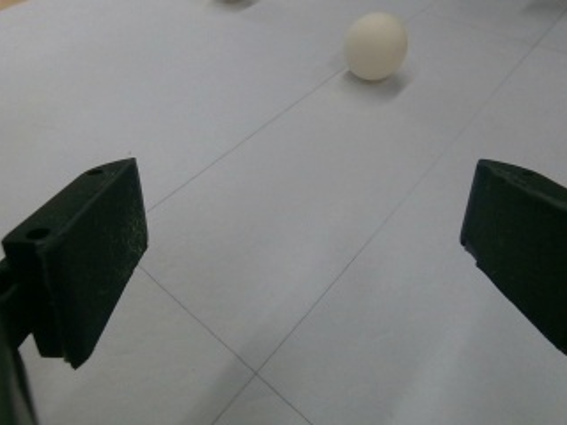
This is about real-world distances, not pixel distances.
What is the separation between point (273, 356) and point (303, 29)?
10.15 inches

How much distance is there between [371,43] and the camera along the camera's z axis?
230 mm

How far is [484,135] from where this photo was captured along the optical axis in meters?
0.217

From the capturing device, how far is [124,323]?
146mm

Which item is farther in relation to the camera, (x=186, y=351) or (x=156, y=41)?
(x=156, y=41)

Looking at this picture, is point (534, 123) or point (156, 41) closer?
point (534, 123)

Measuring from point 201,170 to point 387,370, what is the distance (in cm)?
12.9

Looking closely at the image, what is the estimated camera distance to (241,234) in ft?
0.569

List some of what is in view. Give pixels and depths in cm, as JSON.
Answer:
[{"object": "white ball", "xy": [378, 46], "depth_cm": 22.9}, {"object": "pale tabletop", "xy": [197, 114], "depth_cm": 23.3}]

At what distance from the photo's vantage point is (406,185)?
193 millimetres

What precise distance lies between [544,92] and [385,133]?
0.377ft

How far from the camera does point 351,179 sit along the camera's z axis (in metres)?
0.196

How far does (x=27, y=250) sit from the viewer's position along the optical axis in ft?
0.204

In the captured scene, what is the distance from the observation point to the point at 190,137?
0.716 feet

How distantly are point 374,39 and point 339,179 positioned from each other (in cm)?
9.6

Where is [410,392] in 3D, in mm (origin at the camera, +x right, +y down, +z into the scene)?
(43, 61, 130)

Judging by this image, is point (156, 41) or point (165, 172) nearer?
point (165, 172)

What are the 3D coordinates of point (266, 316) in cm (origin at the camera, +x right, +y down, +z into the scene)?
(-0.7, 4.0, 14.8)
